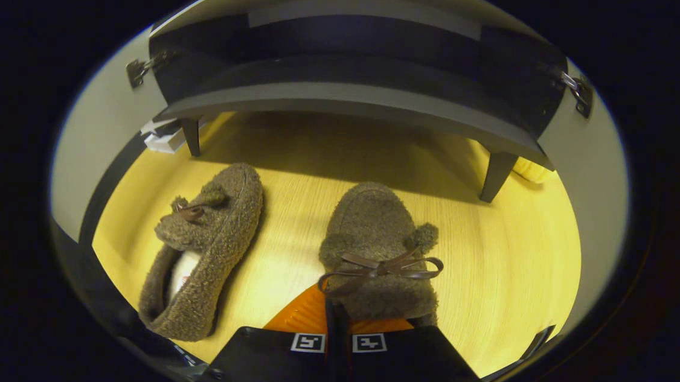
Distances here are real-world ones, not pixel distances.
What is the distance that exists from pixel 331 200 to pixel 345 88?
134 mm

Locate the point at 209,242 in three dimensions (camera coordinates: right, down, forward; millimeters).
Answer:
(-103, 44, 122)

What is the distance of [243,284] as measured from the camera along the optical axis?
0.150 m

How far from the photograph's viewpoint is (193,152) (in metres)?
0.265

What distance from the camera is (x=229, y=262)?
13.7cm

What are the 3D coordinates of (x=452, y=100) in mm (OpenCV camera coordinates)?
(107, -100, 143)

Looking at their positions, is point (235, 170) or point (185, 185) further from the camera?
point (185, 185)

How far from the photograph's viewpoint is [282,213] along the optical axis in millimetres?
204

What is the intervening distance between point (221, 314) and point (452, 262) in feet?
0.816

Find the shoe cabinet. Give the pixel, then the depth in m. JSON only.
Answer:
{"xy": [349, 97], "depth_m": 0.135}

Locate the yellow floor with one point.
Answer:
[512,269]

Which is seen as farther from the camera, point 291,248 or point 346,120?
point 346,120

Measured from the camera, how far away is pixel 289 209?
0.207m

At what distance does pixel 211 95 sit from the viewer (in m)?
0.175

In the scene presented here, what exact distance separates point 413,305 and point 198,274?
0.509 feet

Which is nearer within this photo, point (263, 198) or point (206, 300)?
point (206, 300)

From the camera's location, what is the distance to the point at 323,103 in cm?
13.8

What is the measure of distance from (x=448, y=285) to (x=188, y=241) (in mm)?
240

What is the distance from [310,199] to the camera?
0.217m
